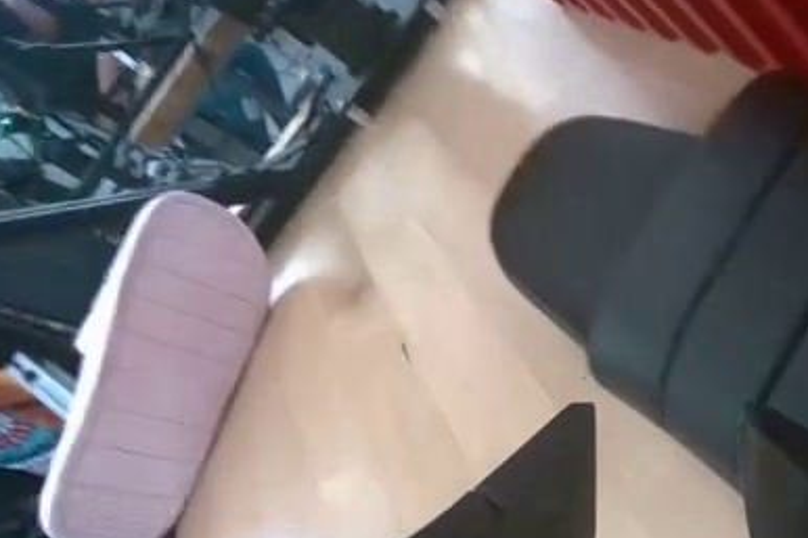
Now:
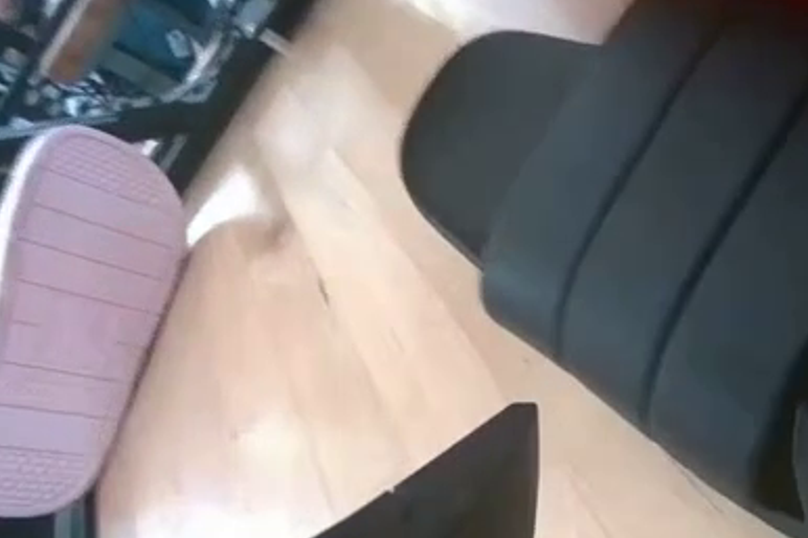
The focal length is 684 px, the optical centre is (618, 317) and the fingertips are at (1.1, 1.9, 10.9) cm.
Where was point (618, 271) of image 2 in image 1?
[715, 351]
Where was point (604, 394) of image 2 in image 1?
[703, 456]
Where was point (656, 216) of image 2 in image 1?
[749, 299]
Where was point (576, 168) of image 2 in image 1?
[680, 255]
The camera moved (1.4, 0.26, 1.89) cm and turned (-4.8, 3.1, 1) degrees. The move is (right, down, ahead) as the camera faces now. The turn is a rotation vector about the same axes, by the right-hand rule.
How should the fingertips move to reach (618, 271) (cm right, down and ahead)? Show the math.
In image 1: (715, 351)
Lens distortion: small
Corrected for the turn = (715, 351) rotated by (4.8, -3.1, -1) degrees = (678, 292)
Disparity in x = 678 − 618 = 60 px
Pixels from centre = 678 − 618 = 60 px
Depth = (focal length × move right − pixels from centre × move ahead) ÷ disparity = (684 × 1.4 − 60 × 1.89) ÷ 60 = (957.6 − 113.4) ÷ 60 = 844.2 ÷ 60 = 14.1 cm
Right of the camera = (x − centre x) × depth ÷ focal length = (618 − 618) × 14.1 ÷ 684 = 0.0 cm
Down from the camera = (y − centre y) × depth ÷ focal length = (271 − 317) × 14.1 ÷ 684 = -0.9 cm
Offset = (right, down, depth) − fingertips = (0.0, -0.9, 14.1) − (1.1, 1.9, 10.9) = (-1.1, -2.8, 3.2) cm
If I closed now, would that point be between the fingertips? no
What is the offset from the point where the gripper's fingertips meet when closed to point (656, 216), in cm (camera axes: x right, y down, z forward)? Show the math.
In image 1: (749, 299)
Lens distortion: small
Corrected for the turn = (749, 299) rotated by (4.8, -3.1, -1) degrees = (711, 240)
Disparity in x = 711 − 656 = 55 px
Pixels from centre = 711 − 618 = 93 px
Depth = (focal length × move right − pixels from centre × move ahead) ÷ disparity = (684 × 1.4 − 93 × 1.89) ÷ 55 = (957.6 − 175.77) ÷ 55 = 781.83 ÷ 55 = 14.2 cm
Right of the camera = (x − centre x) × depth ÷ focal length = (656 − 618) × 14.2 ÷ 684 = 0.8 cm
Down from the camera = (y − centre y) × depth ÷ focal length = (216 − 317) × 14.2 ÷ 684 = -2.1 cm
Offset = (right, down, depth) − fingertips = (0.8, -2.1, 14.2) − (1.1, 1.9, 10.9) = (-0.3, -4.0, 3.3) cm
If I closed now, would that point be between the fingertips? no
